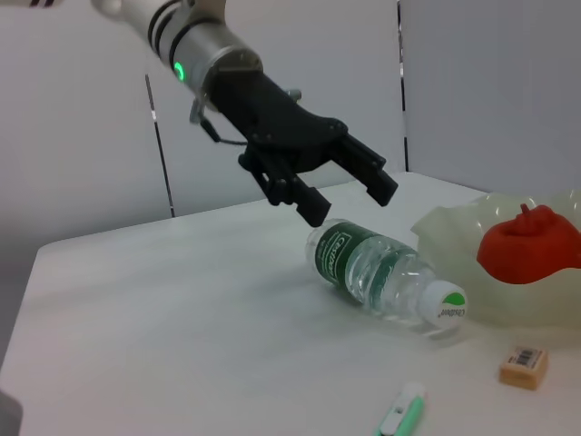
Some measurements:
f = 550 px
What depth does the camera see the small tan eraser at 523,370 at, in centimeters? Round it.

around 34 cm

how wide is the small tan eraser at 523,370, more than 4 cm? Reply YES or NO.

NO

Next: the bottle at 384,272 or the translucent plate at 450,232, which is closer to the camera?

the bottle

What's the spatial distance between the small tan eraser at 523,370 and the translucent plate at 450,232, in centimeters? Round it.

around 19 cm

